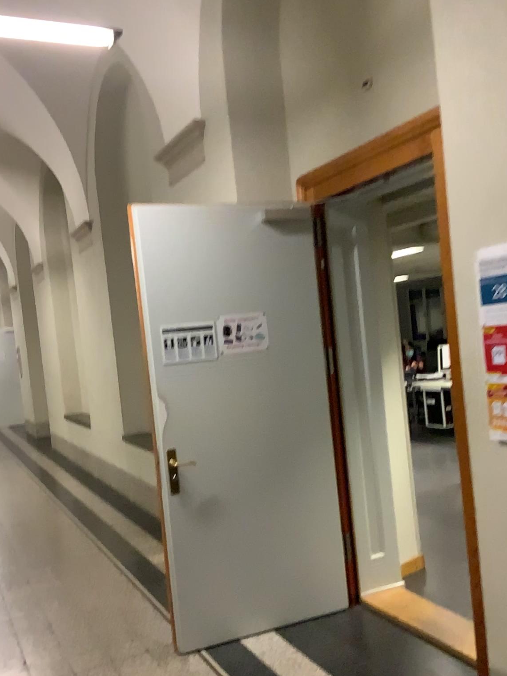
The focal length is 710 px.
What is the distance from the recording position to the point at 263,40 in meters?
4.35

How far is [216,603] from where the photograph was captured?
3744 millimetres

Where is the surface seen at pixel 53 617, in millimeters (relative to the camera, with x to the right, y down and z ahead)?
(-1199, 1672, 4217)

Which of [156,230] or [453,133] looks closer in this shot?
[453,133]

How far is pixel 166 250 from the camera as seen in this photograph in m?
3.67

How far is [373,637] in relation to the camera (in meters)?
3.51

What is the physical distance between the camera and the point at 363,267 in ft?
14.4

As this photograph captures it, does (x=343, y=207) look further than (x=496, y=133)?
Yes

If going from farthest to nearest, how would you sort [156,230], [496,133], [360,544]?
1. [360,544]
2. [156,230]
3. [496,133]

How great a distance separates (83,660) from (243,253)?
7.48 feet

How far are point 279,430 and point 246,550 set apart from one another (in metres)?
0.67

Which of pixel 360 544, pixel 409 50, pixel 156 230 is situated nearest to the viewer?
pixel 409 50

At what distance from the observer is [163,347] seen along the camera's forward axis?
3.63 m

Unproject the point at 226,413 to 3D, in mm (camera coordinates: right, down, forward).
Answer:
(-144, 408, 3802)

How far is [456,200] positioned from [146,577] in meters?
3.30

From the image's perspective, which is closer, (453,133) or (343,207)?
(453,133)

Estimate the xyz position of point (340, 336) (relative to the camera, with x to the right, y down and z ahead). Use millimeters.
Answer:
(498, -5, 4072)

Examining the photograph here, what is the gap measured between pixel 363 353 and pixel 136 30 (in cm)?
259

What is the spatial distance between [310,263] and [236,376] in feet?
2.57

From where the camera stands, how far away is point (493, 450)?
2.54 m

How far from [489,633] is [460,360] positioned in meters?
1.05

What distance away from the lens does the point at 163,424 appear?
3647 millimetres

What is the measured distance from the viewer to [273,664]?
3.34 metres
